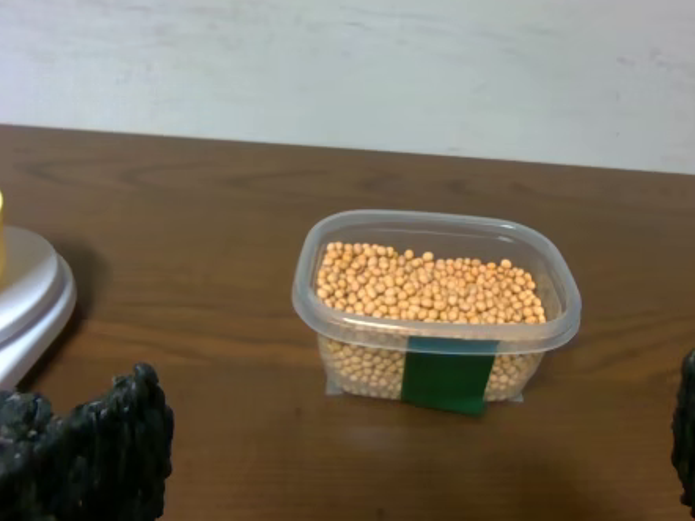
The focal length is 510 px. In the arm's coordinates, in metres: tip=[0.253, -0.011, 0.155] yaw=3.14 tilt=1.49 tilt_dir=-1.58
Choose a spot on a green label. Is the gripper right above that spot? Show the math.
Green label: pixel (444, 380)
Spot straight below the gripper: below the image
Gap right in the image ~ 0.029 m
Gap up in the image ~ 0.139 m
Image right, in the arm's axes = (cos(yaw), sin(yaw)) = (cos(3.14), sin(3.14)) = (-1.000, 0.002)
Image up, in the arm's axes = (-sin(yaw), cos(yaw)) = (-0.002, -1.000)
Move = gap right * image right + gap up * image up = 0.029 * (-1.000, 0.002) + 0.139 * (-0.002, -1.000) = (-0.029, -0.139) m
New position = tip + move = (0.253, -0.011) + (-0.029, -0.139) = (0.224, -0.150) m
Distance to move = sqrt((-0.029)**2 + (-0.139)**2) = 0.142 m
Lined up (within 0.02 m)? 0.142 >= 0.02, so no
